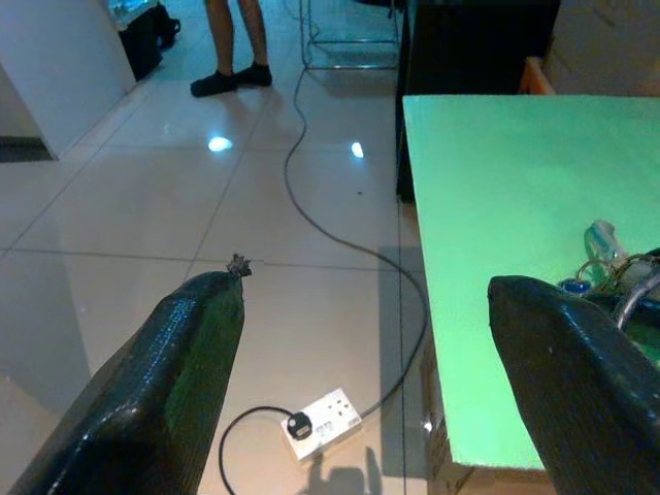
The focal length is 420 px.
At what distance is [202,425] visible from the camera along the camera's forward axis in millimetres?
73

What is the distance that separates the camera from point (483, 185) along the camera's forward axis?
39.8 cm

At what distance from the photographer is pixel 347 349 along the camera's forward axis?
880 millimetres

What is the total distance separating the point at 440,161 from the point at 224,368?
15.21 inches

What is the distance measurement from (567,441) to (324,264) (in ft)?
3.16

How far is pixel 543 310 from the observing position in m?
0.08

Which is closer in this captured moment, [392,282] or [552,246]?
[552,246]

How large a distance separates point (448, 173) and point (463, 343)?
0.20 m

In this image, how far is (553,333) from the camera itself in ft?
0.24

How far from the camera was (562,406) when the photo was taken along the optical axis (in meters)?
0.07

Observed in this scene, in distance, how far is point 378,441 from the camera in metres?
0.76

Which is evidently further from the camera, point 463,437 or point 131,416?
point 463,437

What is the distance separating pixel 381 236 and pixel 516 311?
1.01 metres

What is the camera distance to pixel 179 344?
0.219 feet

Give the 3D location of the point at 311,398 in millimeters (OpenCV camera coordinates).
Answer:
(-42, 289, 810)

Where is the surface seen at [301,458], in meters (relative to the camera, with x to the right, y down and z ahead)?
(-0.055, 0.358, 0.716)

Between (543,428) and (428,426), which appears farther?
(428,426)
